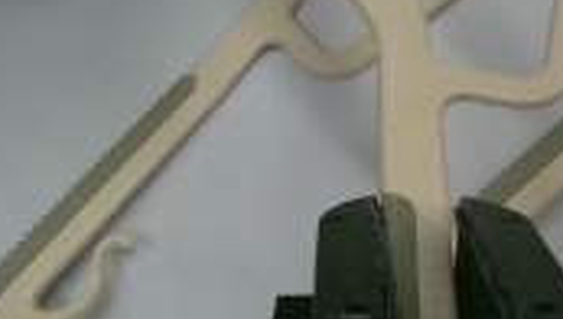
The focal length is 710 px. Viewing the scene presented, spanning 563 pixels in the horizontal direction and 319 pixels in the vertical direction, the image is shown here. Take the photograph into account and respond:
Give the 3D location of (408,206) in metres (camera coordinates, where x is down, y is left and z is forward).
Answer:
(0.007, -0.018, 0.097)

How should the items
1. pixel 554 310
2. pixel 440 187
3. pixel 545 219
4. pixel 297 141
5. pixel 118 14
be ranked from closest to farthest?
pixel 554 310
pixel 440 187
pixel 545 219
pixel 297 141
pixel 118 14

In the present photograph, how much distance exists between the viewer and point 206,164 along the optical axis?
175 millimetres

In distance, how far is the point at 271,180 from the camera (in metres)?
0.17

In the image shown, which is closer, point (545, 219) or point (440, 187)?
point (440, 187)

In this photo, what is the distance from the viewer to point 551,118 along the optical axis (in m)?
0.16

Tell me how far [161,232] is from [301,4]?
0.232ft

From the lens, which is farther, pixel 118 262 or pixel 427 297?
pixel 118 262

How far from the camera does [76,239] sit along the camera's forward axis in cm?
16.8

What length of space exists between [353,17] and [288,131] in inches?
1.45

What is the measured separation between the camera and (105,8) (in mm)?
204

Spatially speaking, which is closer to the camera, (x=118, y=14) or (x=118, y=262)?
(x=118, y=262)

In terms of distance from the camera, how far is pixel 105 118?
18.7 centimetres

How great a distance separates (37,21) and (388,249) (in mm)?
150

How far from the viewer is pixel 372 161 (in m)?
0.17

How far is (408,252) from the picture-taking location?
0.305ft

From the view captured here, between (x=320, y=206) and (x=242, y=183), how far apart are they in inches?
0.79

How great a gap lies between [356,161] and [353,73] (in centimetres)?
2.4

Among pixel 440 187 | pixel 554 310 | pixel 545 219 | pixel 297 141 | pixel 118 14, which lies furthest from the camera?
pixel 118 14

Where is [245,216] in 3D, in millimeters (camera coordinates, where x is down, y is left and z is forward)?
(14, 8, 167)

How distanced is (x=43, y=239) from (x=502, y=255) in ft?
0.39

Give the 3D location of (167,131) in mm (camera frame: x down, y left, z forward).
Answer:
(-6, 27, 178)

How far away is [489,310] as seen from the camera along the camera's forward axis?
0.08m
